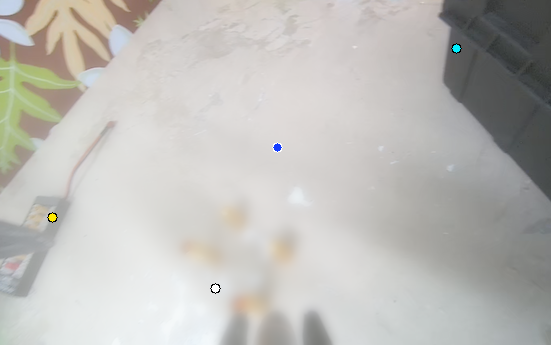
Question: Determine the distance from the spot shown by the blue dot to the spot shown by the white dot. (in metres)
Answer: 0.18 metres or so.

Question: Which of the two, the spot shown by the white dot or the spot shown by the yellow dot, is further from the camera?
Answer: The spot shown by the yellow dot is farther.

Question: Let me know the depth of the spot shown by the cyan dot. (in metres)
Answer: 0.27 metres, roughly.

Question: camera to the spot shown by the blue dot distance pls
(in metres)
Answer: The spot shown by the blue dot sits about 0.37 metres away.

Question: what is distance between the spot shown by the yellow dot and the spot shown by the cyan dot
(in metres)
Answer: Around 0.59 metres.

